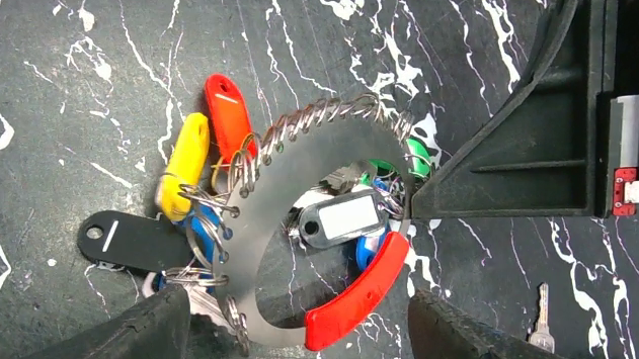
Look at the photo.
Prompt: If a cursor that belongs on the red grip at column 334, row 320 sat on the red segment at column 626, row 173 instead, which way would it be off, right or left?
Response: right

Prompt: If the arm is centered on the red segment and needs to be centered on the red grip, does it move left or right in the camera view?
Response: left

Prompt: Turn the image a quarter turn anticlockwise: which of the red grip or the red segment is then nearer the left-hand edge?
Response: the red segment

